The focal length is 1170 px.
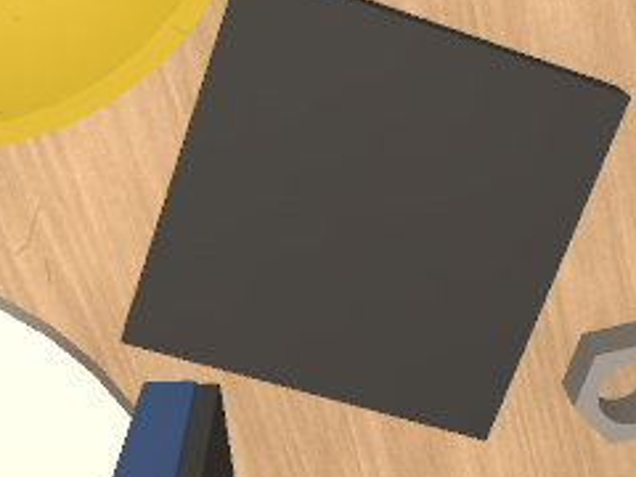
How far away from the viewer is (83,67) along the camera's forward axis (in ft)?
0.505

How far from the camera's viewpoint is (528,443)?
7.59 inches

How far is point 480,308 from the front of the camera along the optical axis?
0.176m

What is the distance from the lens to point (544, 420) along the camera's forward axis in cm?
19.1

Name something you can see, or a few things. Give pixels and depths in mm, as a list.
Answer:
- nut [634, 406]: 187 mm
- tile [369, 205]: 169 mm

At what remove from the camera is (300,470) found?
19.2cm

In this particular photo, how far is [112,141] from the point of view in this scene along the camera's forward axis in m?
0.172

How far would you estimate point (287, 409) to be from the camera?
0.188 metres

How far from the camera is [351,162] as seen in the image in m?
0.167
